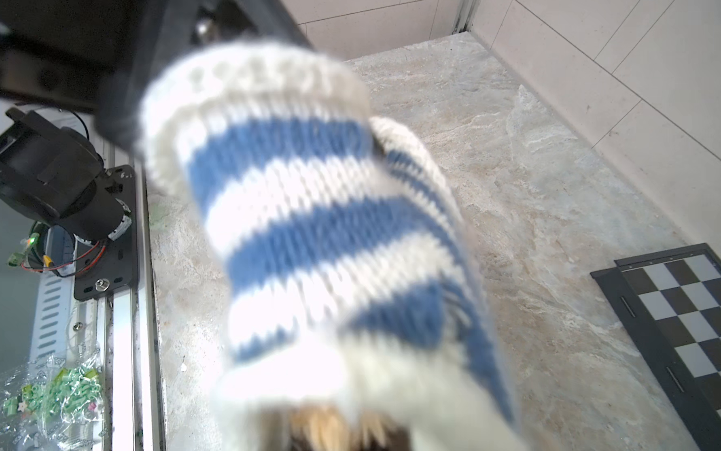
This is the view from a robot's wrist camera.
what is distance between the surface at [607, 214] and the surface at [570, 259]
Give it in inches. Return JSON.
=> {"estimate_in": 4.3}
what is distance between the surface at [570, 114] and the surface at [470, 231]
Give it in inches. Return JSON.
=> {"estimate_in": 13.4}
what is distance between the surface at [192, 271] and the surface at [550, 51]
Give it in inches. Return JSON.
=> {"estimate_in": 28.1}
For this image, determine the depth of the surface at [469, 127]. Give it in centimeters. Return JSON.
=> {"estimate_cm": 51.8}
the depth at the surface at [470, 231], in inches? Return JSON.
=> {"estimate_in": 16.0}
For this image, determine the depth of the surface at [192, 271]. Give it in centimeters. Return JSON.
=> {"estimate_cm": 34.3}
